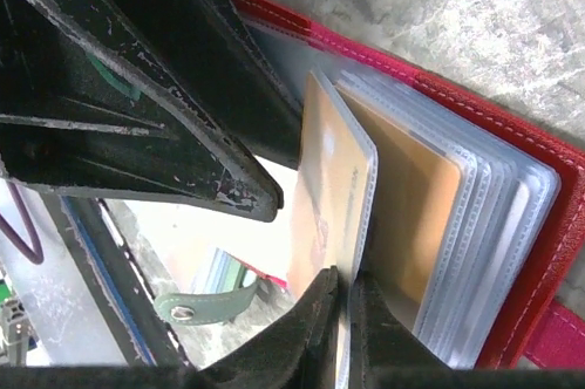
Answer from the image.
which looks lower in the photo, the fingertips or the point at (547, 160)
The fingertips.

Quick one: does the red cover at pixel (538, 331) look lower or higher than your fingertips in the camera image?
Lower.

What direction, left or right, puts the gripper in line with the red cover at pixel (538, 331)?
Right.

